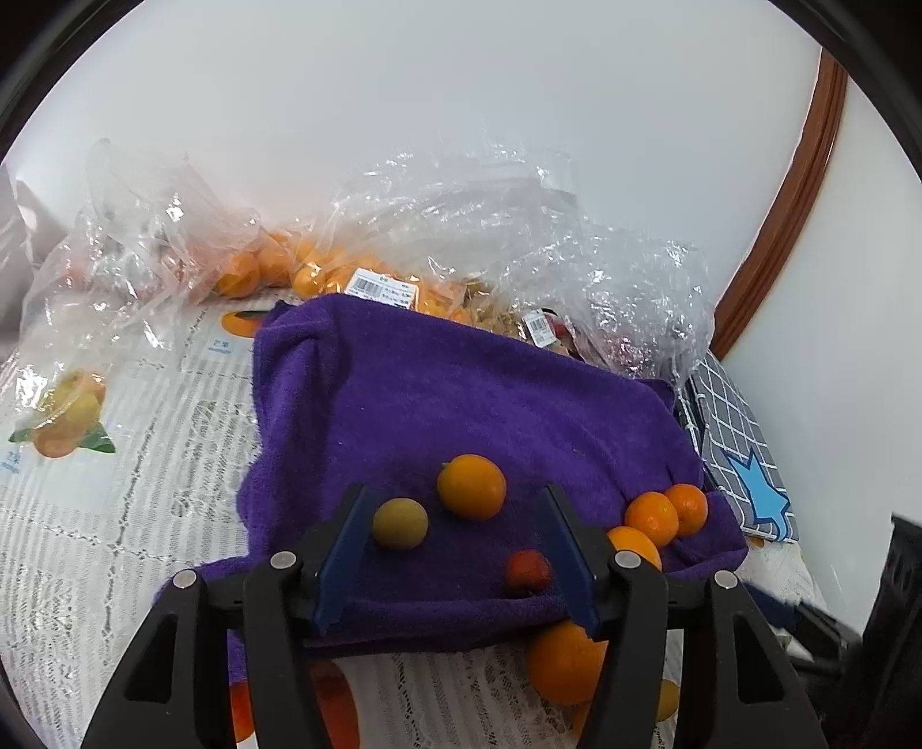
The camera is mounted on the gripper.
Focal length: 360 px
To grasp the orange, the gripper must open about 3.4 cm.
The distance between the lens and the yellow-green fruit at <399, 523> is 14.1 cm.
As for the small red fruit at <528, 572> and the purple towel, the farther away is the purple towel.
